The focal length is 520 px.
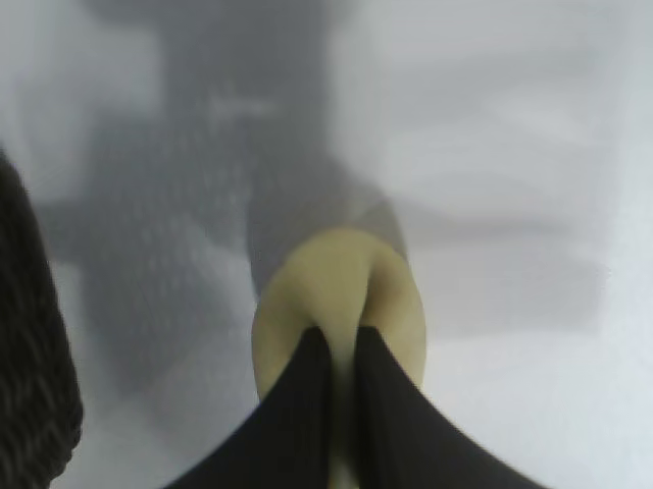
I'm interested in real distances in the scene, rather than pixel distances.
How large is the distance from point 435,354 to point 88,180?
0.132 metres

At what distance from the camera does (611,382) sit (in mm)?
159

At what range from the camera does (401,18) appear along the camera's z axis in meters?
0.153

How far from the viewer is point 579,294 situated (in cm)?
15.6

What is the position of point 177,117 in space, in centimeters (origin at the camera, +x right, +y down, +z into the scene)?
(-5.1, -3.8, 17.5)

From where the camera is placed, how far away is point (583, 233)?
152 mm

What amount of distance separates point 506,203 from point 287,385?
94 millimetres

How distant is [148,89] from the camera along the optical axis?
0.175 meters

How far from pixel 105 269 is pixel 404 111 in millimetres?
120

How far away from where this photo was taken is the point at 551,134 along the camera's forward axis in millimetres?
149

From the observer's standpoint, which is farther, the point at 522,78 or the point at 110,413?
the point at 110,413

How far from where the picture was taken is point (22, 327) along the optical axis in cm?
17.1

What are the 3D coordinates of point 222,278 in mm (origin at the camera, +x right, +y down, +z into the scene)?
(-37, 16, 182)

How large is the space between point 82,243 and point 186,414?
0.074 metres

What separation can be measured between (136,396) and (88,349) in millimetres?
26

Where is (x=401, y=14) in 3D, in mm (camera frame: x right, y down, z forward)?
(21, -63, 152)

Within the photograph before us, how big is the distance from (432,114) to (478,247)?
42 millimetres

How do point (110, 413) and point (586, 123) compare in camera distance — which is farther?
point (110, 413)

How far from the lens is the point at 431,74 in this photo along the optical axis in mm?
154

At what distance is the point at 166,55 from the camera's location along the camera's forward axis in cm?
17.0
